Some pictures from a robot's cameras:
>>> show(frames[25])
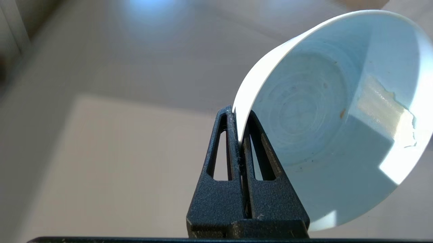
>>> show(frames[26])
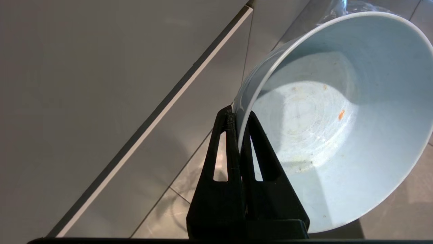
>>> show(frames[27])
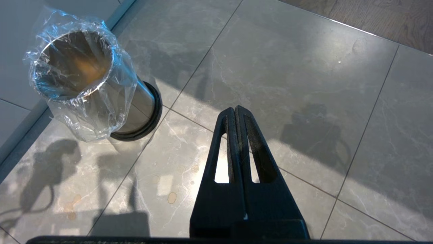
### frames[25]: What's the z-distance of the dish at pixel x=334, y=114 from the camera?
18.5 cm.

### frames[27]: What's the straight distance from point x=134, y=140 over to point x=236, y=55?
47.4 cm.

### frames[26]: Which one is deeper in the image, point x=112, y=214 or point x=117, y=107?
Point x=112, y=214.

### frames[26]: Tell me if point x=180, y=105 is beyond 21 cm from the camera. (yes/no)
Yes.

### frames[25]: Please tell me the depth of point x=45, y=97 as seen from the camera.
19.6 cm.

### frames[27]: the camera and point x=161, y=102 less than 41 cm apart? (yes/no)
No.

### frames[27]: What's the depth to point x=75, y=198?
70.1 cm.

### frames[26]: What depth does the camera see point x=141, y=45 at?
20.7 cm.

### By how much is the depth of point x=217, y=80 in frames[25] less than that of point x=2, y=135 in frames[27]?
34.8 cm.

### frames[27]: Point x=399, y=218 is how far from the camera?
60.4 cm.

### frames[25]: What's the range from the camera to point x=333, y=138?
19.5 cm.

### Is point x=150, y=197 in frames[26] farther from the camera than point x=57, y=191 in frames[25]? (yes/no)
Yes.

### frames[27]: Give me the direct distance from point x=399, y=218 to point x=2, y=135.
118.8 cm.

